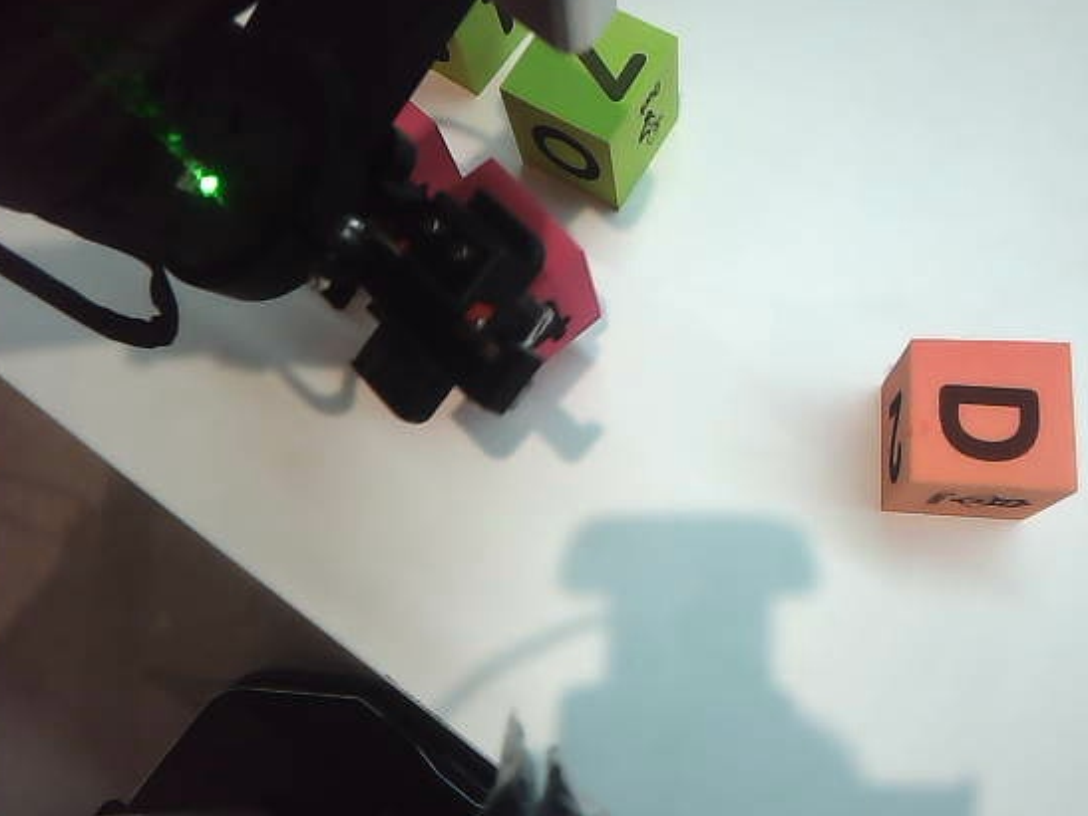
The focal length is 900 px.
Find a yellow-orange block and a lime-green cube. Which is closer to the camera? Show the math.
Yellow-orange block: at (975, 410), depth ~ 29.5 cm
Lime-green cube: at (595, 112), depth ~ 33.5 cm
Comparison: 29.5 < 33.5
Closer: yellow-orange block
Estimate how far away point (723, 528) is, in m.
0.343
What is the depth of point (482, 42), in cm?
38.1
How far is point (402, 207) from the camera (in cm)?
22.0
